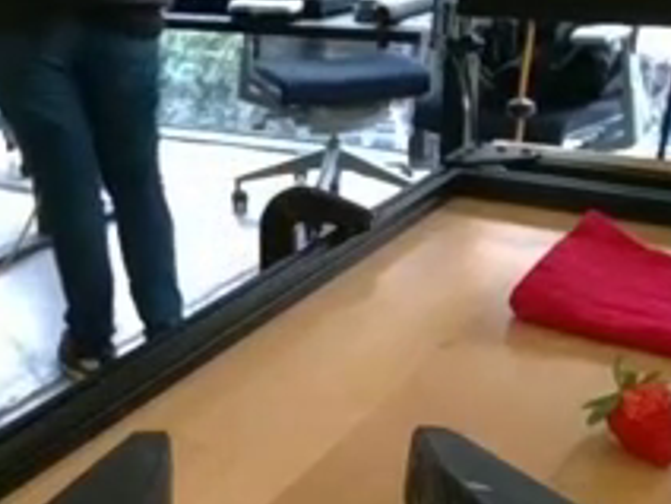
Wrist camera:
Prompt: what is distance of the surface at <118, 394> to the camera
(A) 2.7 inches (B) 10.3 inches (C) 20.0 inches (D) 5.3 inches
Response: C

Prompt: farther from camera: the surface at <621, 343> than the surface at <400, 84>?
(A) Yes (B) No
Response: B

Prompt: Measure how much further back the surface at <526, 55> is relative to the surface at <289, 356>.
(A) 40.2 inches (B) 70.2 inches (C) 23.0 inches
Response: B

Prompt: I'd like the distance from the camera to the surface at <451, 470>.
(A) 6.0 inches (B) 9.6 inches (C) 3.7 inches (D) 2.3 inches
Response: C

